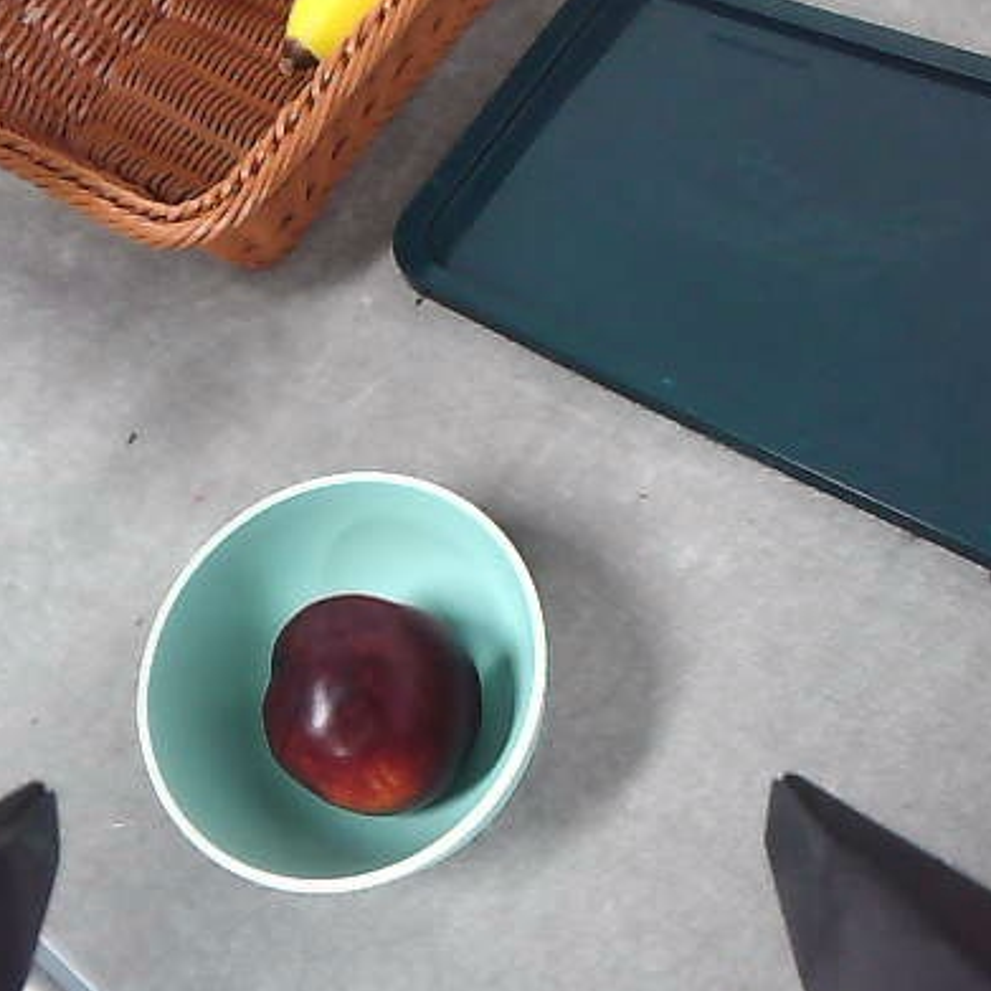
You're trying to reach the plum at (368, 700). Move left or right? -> Looks like left.
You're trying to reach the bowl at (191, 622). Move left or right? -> Looks like left.
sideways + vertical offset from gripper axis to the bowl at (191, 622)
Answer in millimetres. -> Go 70mm left and 81mm down.
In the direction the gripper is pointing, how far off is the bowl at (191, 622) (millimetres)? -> Approximately 220mm.
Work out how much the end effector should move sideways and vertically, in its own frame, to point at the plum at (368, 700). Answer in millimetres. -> Move 13mm left and 79mm down.
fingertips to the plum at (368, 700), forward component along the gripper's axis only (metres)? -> Approximately 0.167m.
